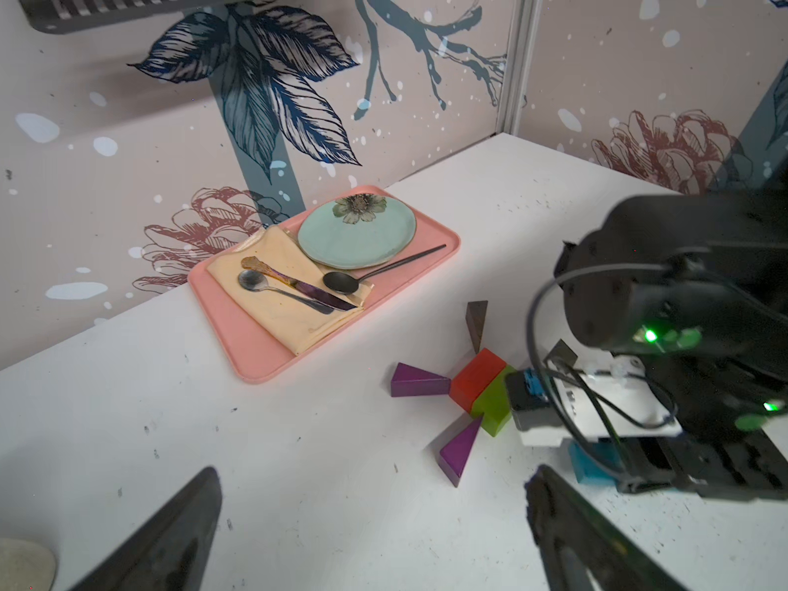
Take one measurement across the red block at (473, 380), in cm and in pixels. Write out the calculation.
Physical size ~ 6.4 cm
Opposite edges: (456, 402), (494, 354)
Size in pixels = sqrt((494 - 456)**2 + (402 - 354)**2) = 61 px
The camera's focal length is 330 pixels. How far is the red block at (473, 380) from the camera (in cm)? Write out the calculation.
Depth = focal length * physical size / size in pixels = 330 * 6.4 / 61 = 34.6 cm
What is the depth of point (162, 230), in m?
0.512
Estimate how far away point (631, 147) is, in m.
0.675
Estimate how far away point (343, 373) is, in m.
0.401
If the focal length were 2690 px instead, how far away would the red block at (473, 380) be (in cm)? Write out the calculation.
Depth = focal length * physical size / size in pixels = 2690 * 6.4 / 61 = 282.2 cm
